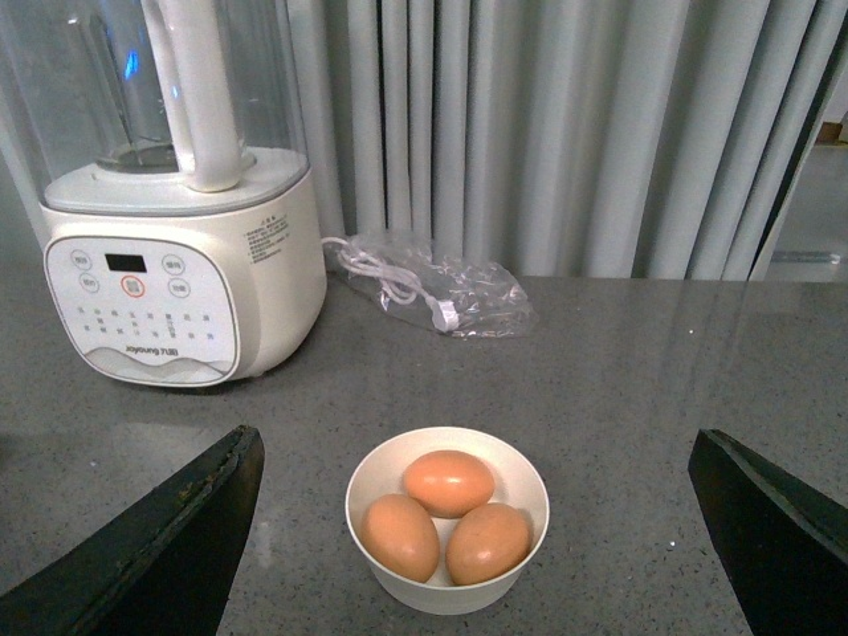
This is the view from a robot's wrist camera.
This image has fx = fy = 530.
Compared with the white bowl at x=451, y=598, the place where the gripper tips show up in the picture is higher.
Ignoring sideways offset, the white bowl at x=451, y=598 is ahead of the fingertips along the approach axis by 3.4 in.
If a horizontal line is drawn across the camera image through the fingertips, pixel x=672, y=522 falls below it.
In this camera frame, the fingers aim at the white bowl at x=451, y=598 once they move down.
